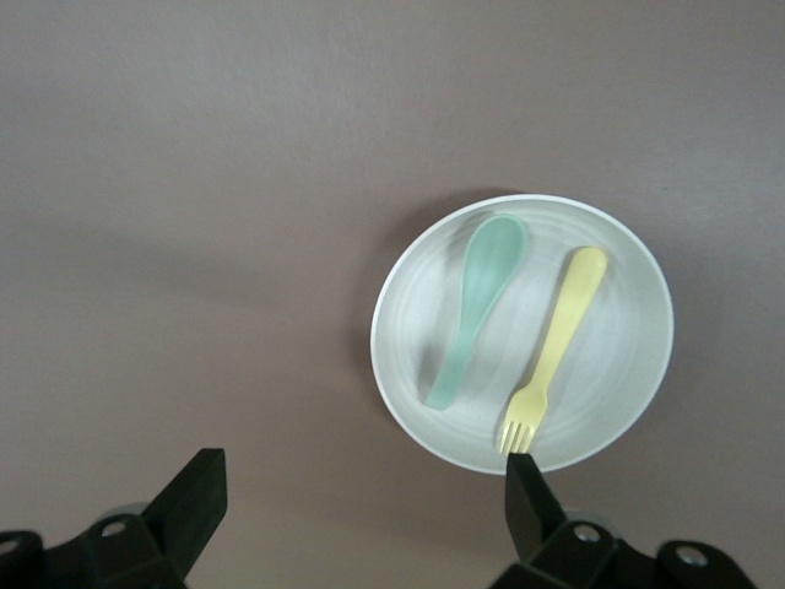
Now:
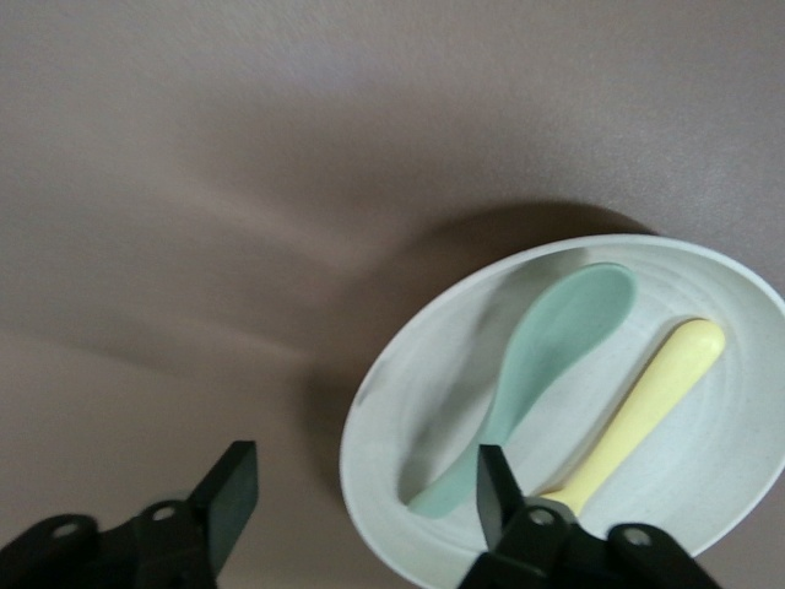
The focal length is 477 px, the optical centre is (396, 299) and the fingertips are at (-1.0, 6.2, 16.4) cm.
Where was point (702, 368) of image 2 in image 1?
[596, 280]
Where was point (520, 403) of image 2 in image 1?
[478, 316]
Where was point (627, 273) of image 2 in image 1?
[515, 219]
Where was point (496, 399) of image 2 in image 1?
[463, 316]
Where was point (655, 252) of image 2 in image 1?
[535, 205]
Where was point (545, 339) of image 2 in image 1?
[482, 271]
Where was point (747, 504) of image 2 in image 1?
[658, 373]
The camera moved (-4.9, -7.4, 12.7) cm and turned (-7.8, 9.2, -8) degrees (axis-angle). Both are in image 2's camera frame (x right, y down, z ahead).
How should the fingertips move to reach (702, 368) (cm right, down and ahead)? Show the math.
In image 1: (596, 280)
Lens distortion: small
Corrected for the turn = (596, 280) rotated by (7.8, -9.2, 8) degrees = (518, 239)
Parallax in x = 518 - 702 = -184 px
Pixels from centre = 518 - 396 = 122 px
Depth = (focal length · move right - pixels from centre · move ahead) / parallax = (477 · (-4.9) - 122 · 12.7) / (-184) = (-2337.3 - 1549.4) / (-184) = -3886.7 / (-184) = 21.1 cm
Right of the camera ≈ 13.7 cm
Down from the camera ≈ 3.1 cm
From the fingertips = (right, down, depth) - fingertips = (13.7, 3.1, 21.1) - (-1.0, 6.2, 16.4) = (14.7, -3.1, 4.7) cm
Between the fingers? no
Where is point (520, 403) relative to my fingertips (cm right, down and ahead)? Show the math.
In image 1: (478, 316)
Lens distortion: small
Corrected for the turn = (478, 316) rotated by (7.8, -9.2, 8) degrees = (402, 257)
Parallax in y = 257 - 403 = -146 px
Pixels from centre = 257 - 299 = -42 px
Depth = (focal length · move down - pixels from centre · move ahead) / parallax = (477 · (-7.4) - (-42) · 12.7) / (-146) = (-3529.8 - (-533.4)) / (-146) = -2996.4 / (-146) = 20.5 cm
Right of the camera = (x - centre x) · depth / focal length = (520 - 396) · 20.5 / 477 = 5.3 cm
Down from the camera = (y - centre y) · depth / focal length = (403 - 299) · 20.5 / 477 = 4.5 cm
From the fingertips = (right, down, depth) - fingertips = (5.3, 4.5, 20.5) - (-1.0, 6.2, 16.4) = (6.3, -1.7, 4.1) cm
Between the fingers? no
